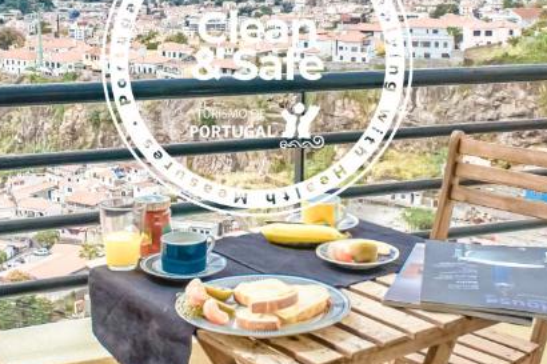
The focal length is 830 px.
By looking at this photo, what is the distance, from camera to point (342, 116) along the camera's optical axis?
8.74ft

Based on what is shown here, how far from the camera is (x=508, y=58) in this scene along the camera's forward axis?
294cm

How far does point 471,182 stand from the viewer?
7.80 feet

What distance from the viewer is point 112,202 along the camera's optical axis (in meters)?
1.96

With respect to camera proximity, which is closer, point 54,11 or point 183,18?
point 183,18

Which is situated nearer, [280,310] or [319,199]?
[280,310]

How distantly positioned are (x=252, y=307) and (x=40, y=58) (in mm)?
1794

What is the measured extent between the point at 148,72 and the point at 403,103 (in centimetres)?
85

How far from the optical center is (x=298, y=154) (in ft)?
8.44

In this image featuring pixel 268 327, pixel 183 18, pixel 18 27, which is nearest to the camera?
pixel 268 327

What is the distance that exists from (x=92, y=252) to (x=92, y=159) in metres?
0.25

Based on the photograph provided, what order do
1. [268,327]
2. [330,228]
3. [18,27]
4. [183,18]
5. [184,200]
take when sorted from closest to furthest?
[268,327], [330,228], [184,200], [183,18], [18,27]

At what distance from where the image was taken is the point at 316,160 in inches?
108

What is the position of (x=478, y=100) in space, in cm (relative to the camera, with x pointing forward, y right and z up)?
(290, 71, 29)

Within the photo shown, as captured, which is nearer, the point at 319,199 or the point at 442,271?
the point at 442,271

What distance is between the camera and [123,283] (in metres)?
1.71

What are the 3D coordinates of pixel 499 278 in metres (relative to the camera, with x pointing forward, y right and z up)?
(1.61, 0.43, -0.18)

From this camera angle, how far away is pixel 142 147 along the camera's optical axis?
7.85ft

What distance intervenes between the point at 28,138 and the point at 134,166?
1.19 ft

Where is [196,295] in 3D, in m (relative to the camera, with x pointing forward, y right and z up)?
(1.55, -0.14, -0.21)

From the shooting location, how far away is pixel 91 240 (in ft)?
7.32

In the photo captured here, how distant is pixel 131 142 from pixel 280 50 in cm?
79

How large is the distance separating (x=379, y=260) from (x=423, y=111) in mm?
1033
